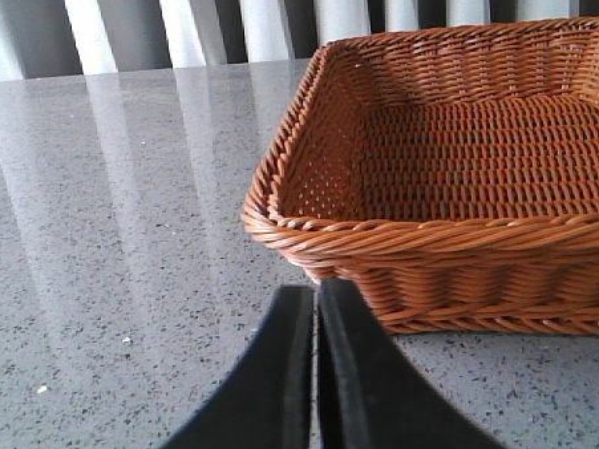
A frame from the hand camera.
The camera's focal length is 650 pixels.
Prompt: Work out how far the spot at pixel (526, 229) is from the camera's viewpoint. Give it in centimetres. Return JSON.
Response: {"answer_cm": 23.7}

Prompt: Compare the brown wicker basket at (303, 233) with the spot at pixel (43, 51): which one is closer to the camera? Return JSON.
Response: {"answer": "brown wicker basket at (303, 233)"}

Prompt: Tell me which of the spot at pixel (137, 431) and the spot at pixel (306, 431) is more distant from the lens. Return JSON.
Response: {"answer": "spot at pixel (137, 431)"}

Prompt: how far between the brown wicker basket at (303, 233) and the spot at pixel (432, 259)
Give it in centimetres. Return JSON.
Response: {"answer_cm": 5.0}

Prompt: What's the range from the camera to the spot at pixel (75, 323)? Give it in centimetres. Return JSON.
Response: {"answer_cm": 33.8}

